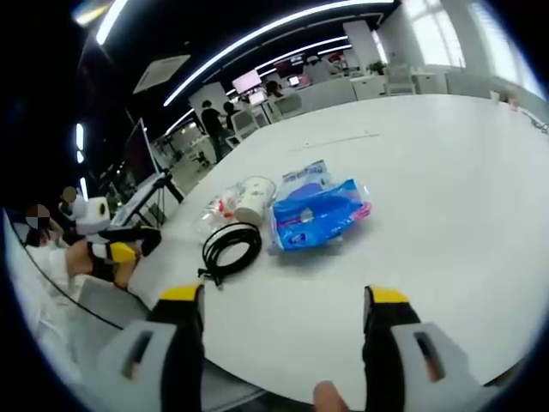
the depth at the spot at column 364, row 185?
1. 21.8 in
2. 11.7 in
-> 2. 11.7 in
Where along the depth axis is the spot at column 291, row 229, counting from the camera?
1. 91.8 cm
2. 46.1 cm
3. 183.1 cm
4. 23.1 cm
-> 4. 23.1 cm
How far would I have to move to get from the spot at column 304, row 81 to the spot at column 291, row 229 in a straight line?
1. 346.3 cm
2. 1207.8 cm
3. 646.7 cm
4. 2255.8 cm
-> 1. 346.3 cm
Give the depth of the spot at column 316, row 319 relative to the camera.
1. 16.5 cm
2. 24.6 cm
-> 1. 16.5 cm
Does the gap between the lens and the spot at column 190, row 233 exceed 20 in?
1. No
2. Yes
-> 1. No
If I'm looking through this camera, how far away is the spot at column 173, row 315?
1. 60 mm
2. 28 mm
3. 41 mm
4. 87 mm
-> 1. 60 mm
